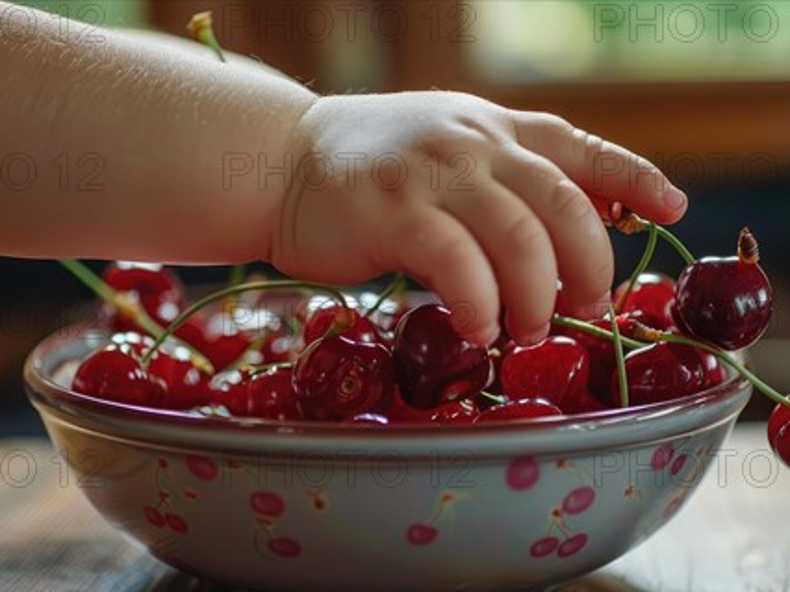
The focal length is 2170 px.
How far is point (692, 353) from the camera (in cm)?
59.2
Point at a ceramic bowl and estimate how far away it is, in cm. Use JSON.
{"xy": [381, 490], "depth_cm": 54.1}
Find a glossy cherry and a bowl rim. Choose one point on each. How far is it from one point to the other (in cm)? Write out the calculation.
Glossy cherry: pixel (726, 297), depth ≈ 57.5 cm
Bowl rim: pixel (362, 435), depth ≈ 53.0 cm
Gap in the image plane ≈ 10.1 cm
Depth gap = 57.5 - 53.0 = 4.5 cm
Total distance = √(gap in the image plane² + depth gap²) = √(10.1² + 4.5²) = 11.1 cm
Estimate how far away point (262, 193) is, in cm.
56.1
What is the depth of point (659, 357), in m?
0.589
